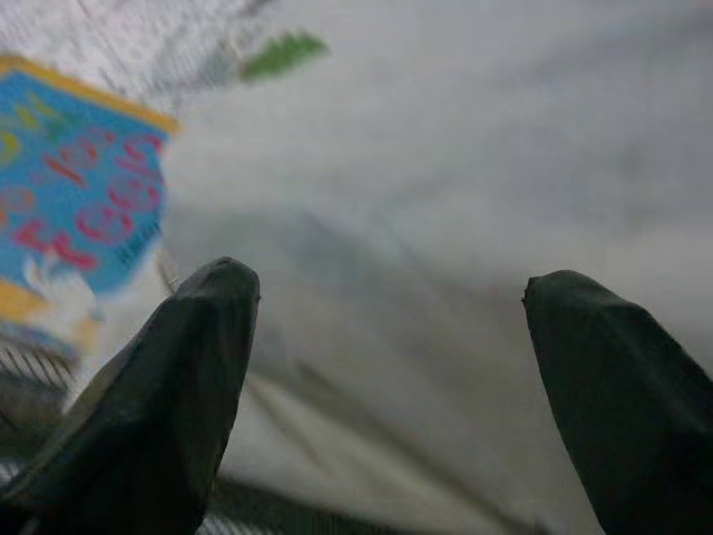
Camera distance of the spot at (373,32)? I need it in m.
Approximately 0.167 m.
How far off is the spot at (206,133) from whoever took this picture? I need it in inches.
Approximately 6.6 in.
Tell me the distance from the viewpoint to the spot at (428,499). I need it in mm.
Around 178 mm.
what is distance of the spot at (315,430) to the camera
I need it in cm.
17.7 cm, roughly.
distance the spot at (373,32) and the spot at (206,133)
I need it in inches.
roughly 2.8 in
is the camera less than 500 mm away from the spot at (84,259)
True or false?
True.
